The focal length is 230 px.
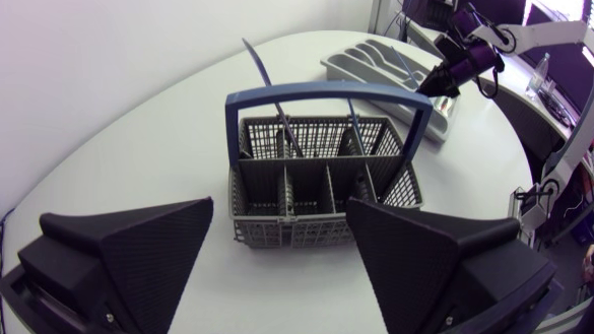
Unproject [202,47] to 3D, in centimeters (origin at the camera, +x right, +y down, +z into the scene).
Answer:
(-27.2, -34.6, 56.3)

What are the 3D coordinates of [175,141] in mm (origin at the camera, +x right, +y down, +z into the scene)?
(-253, -49, 430)

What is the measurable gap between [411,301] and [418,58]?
2.976 ft

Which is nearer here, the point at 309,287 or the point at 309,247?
the point at 309,287

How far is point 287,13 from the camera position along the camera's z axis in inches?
28.14

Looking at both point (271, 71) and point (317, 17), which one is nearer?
point (271, 71)

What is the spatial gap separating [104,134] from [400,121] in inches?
29.04

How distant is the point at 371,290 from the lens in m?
0.284

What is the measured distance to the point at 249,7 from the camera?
58.5 centimetres

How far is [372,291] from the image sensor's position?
0.928 feet

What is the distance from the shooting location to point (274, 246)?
12.16 inches

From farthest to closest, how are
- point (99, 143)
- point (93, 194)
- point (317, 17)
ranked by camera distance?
point (317, 17), point (99, 143), point (93, 194)

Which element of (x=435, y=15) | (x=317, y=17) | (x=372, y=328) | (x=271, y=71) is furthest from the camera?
(x=435, y=15)

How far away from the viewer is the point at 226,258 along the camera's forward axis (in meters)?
0.305

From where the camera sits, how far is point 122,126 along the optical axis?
45.0cm

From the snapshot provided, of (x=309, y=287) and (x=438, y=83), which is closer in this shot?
(x=309, y=287)

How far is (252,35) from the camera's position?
669mm

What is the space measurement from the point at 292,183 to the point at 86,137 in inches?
22.54

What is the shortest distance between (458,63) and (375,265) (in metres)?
0.419

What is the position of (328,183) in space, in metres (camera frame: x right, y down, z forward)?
(0.036, 0.019, 0.265)

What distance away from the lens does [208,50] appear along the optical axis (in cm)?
58.4

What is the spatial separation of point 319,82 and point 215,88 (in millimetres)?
433

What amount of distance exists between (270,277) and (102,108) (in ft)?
1.860
